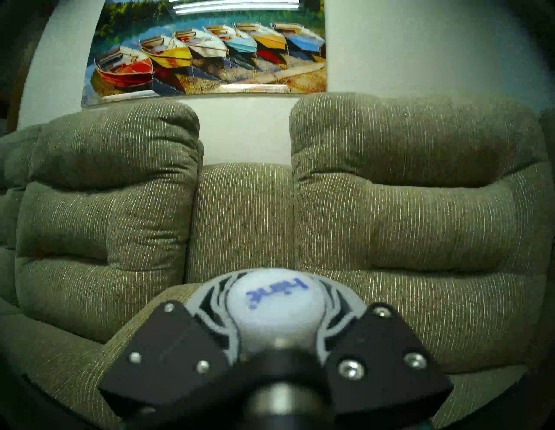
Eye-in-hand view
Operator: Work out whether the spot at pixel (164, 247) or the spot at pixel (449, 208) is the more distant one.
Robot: The spot at pixel (164, 247).
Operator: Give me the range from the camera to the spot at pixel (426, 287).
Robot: 39.4 centimeters.
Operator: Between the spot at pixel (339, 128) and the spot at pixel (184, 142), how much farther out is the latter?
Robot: 9.0 centimeters.
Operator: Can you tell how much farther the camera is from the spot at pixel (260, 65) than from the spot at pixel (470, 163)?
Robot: 45.1 centimeters.
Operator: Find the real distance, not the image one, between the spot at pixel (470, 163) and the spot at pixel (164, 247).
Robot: 74.0 centimeters.
